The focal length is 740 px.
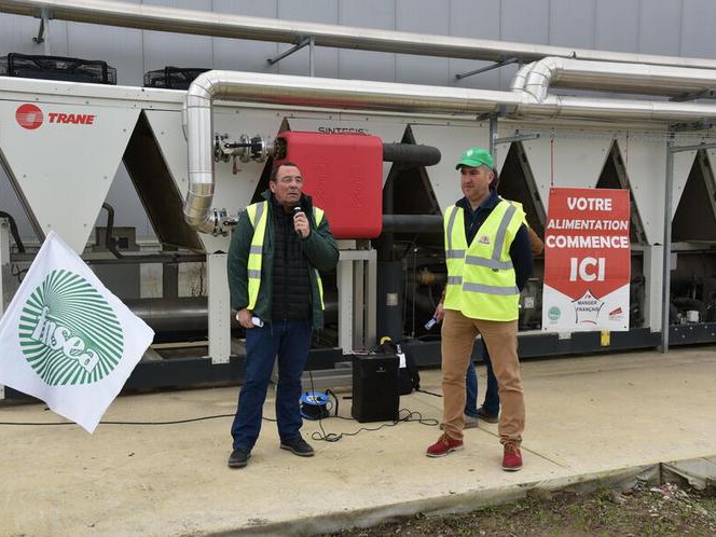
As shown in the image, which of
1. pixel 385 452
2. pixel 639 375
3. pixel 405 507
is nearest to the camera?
pixel 405 507

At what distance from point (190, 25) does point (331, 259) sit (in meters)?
4.24

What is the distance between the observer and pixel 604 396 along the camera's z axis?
5.98 m

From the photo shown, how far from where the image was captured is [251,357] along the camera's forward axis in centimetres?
420

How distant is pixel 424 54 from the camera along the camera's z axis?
8.47m

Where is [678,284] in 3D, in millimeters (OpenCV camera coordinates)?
(3845, 187, 8829)

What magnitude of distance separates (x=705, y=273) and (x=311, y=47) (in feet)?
17.9

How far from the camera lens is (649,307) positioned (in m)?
7.87

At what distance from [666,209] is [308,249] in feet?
16.6

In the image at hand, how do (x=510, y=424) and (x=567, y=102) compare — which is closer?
(x=510, y=424)

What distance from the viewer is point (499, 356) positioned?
414 centimetres

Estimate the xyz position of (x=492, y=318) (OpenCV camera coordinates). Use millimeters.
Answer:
(747, 279, 4095)

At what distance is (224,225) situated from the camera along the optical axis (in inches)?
233

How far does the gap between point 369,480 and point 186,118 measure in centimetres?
311

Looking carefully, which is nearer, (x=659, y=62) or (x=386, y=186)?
(x=386, y=186)

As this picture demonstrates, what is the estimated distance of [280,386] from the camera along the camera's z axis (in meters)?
4.40

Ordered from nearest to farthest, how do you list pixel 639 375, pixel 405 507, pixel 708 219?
1. pixel 405 507
2. pixel 639 375
3. pixel 708 219

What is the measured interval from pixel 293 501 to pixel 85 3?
5.44 metres

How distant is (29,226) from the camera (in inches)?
337

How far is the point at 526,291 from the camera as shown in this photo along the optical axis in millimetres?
7586

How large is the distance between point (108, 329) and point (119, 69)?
555 cm

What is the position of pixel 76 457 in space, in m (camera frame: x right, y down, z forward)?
(-1.66, 1.12, 4.33)

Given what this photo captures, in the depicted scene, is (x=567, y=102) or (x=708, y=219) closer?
(x=567, y=102)
